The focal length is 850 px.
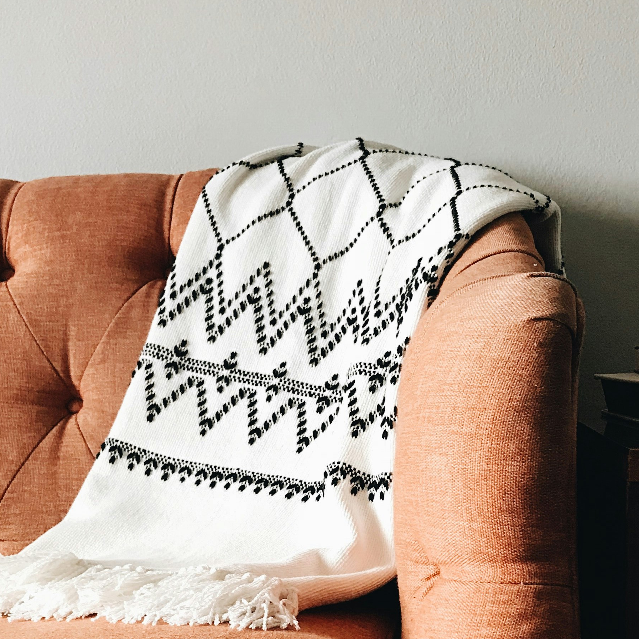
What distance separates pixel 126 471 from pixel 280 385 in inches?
8.2

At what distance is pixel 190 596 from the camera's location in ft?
2.35

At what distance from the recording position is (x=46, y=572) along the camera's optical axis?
0.82 m

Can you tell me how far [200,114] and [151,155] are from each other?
99 millimetres

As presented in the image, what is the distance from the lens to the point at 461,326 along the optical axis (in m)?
0.66

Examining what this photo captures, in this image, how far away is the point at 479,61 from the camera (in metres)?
1.31

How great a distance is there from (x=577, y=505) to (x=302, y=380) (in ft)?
1.15

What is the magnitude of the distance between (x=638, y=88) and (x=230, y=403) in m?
0.77

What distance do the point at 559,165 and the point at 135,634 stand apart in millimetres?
943

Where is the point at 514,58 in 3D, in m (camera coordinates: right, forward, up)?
(0.29, 1.30, 0.39)

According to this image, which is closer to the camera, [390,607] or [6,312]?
[390,607]

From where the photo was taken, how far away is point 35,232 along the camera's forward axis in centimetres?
118

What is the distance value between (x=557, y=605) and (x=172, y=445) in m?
0.56

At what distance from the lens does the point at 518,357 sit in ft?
1.93

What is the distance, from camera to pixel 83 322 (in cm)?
113

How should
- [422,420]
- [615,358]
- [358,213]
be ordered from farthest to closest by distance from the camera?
[615,358]
[358,213]
[422,420]

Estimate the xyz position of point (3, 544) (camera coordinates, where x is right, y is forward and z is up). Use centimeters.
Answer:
(-40, 107, -28)

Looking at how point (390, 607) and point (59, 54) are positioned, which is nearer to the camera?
point (390, 607)

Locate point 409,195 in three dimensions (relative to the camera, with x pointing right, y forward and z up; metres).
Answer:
(0.11, 1.06, 0.15)

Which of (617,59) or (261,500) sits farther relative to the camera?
(617,59)

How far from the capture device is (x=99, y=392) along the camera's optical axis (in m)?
1.10

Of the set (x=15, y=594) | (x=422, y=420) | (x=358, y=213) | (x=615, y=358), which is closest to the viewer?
(x=422, y=420)

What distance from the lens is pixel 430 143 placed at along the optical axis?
52.0 inches
